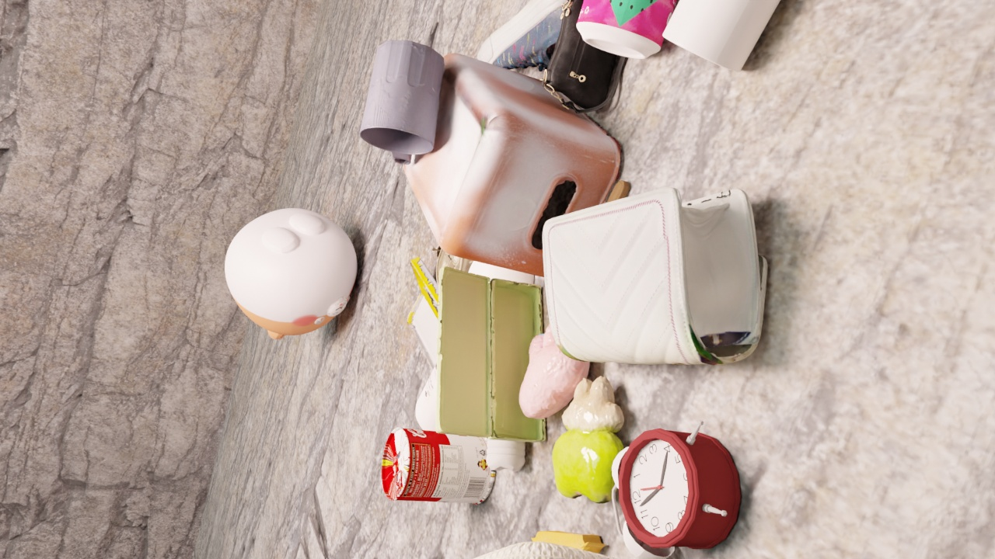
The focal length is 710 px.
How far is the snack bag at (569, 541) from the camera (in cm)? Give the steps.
Opposite edges: (536, 533), (605, 546)
Real size ≈ 6.9 cm
Apparent size = √((605 − 536)² + (546 − 533)²) = 70 px
Distance = focal length × real size ÷ apparent size = 710 × 6.9 ÷ 70 = 70.0 cm
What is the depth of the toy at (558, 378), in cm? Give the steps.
Opposite edges: (549, 326), (528, 417)
Real size ≈ 10.0 cm
Apparent size = √((549 − 528)² + (417 − 326)²) = 93 px
Distance = focal length × real size ÷ apparent size = 710 × 10.0 ÷ 93 = 76.3 cm
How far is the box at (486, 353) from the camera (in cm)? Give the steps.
Opposite edges: (492, 279), (491, 438)
Real size ≈ 17.7 cm
Apparent size = √((492 − 491)² + (438 − 279)²) = 159 px
Distance = focal length × real size ÷ apparent size = 710 × 17.7 ÷ 159 = 79.0 cm
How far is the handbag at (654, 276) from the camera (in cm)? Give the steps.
Opposite edges: (542, 272), (768, 272)
Real size ≈ 19.5 cm
Apparent size = 768 − 542 = 226 px
Distance = focal length × real size ÷ apparent size = 710 × 19.5 ÷ 226 = 61.3 cm
